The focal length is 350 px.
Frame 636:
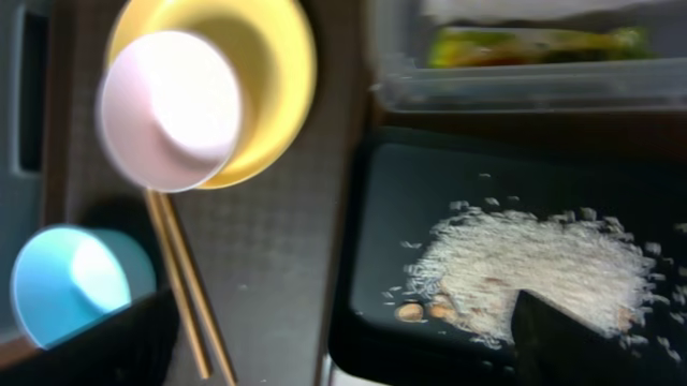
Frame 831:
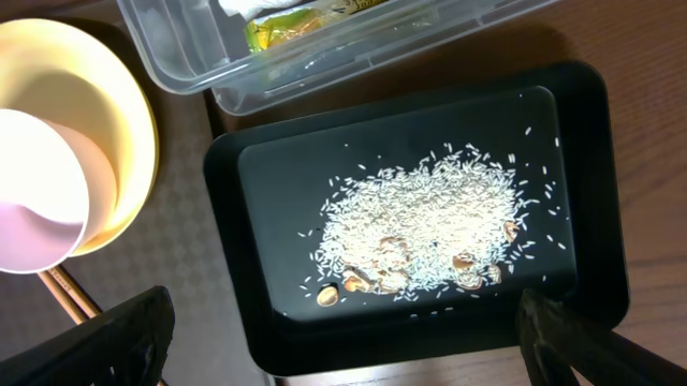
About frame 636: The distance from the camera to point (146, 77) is 28 centimeters.
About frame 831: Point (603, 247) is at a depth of 25 centimeters.
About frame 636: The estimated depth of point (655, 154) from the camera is 24 centimeters.
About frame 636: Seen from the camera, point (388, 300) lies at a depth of 29 centimeters.
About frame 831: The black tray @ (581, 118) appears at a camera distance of 24 centimeters.
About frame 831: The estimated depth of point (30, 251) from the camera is 27 centimeters.
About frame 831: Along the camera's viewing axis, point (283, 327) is 30 centimeters out.
